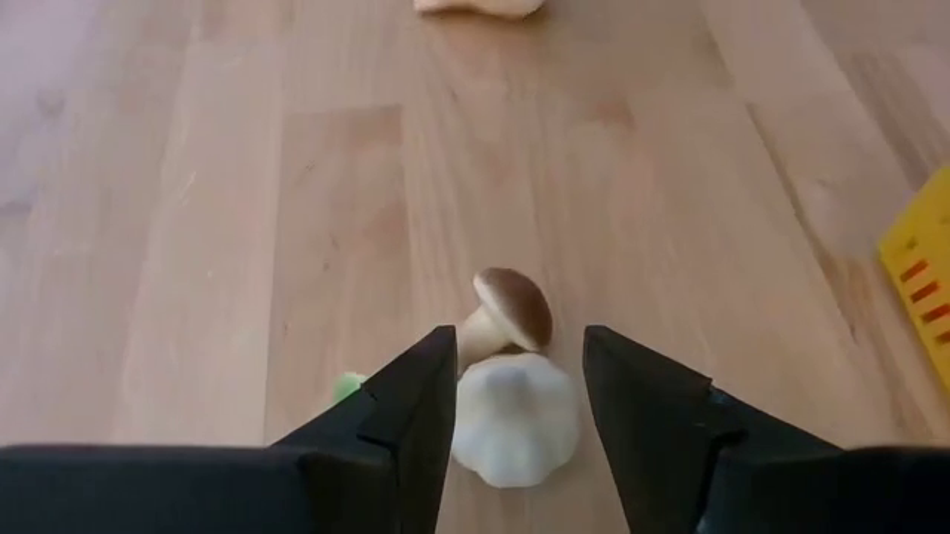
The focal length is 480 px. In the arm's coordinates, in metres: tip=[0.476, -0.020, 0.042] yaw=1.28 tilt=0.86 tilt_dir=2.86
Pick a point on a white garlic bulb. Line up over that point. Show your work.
White garlic bulb: at (512, 420)
Where the gripper would land: (518, 383)
Offset right in the image ≈ -0.001 m
Offset up in the image ≈ -0.010 m
Image right, in the arm's axes = (cos(yaw), sin(yaw)) = (cos(1.28), sin(1.28)) = (0.287, 0.958)
Image up, in the arm's axes = (-sin(yaw), cos(yaw)) = (-0.958, 0.287)
Move = offset right × image right + offset up × image up = -0.001 × (0.287, 0.958) + (-0.010) × (-0.958, 0.287) = (0.009, -0.004) m
Goal = tip + move = (0.476, -0.020) + (0.009, -0.004) = (0.485, -0.024) m
Length of the move = √(0.009² + (-0.004)²) = 0.010 m
Lined up to begin with (within 0.02 m)? 0.010 < 0.02, so yes
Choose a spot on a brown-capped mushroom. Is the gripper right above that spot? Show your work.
Brown-capped mushroom: at (505, 313)
Where the gripper would land: (518, 383)
Offset right in the image ≈ -0.003 m
Offset up in the image ≈ 0.019 m
Image right, in the arm's axes = (cos(yaw), sin(yaw)) = (cos(1.28), sin(1.28)) = (0.287, 0.958)
Image up, in the arm's axes = (-sin(yaw), cos(yaw)) = (-0.958, 0.287)
Move = offset right × image right + offset up × image up = -0.003 × (0.287, 0.958) + 0.019 × (-0.958, 0.287) = (-0.019, 0.003) m
Goal = tip + move = (0.476, -0.020) + (-0.019, 0.003) = (0.457, -0.017) m
Length of the move = √((-0.019)² + 0.003²) = 0.019 m
Lined up (within 0.02 m)? 0.019 < 0.02, so yes
